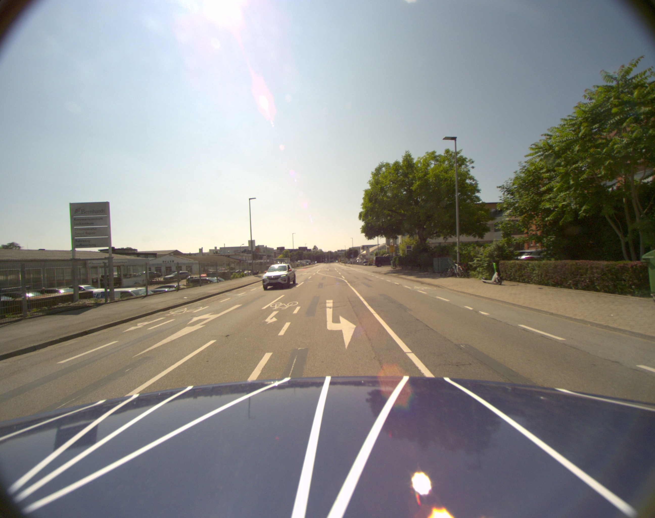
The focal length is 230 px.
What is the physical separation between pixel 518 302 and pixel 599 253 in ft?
15.6

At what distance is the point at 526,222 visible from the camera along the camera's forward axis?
35.8 ft

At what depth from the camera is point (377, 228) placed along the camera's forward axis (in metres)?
24.9

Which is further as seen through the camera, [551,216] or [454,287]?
[454,287]

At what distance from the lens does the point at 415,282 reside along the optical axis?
15302 mm

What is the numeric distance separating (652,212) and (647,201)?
0.47 m

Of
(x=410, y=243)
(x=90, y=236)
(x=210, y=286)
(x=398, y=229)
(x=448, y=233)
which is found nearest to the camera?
(x=90, y=236)

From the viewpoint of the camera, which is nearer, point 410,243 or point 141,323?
point 141,323

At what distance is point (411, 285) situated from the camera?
46.9 ft

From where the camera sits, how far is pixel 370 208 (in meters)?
22.6

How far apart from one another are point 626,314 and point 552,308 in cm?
135

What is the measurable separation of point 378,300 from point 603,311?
6285mm

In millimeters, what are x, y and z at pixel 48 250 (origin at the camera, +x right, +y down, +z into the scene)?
(-41931, -1599, 34434)

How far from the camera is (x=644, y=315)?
5.69 metres

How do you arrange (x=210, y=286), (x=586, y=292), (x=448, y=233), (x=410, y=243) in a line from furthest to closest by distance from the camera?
(x=410, y=243), (x=448, y=233), (x=210, y=286), (x=586, y=292)

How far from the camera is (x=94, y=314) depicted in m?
8.08

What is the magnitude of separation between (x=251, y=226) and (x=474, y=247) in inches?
896

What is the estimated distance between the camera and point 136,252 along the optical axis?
75449mm

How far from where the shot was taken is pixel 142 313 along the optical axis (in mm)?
8364

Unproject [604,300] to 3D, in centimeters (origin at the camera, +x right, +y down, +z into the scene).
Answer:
(857, 122, 716)

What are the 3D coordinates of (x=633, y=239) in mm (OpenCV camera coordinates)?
(10109, -719, 7619)

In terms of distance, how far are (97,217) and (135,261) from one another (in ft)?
119

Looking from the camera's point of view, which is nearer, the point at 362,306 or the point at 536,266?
the point at 362,306
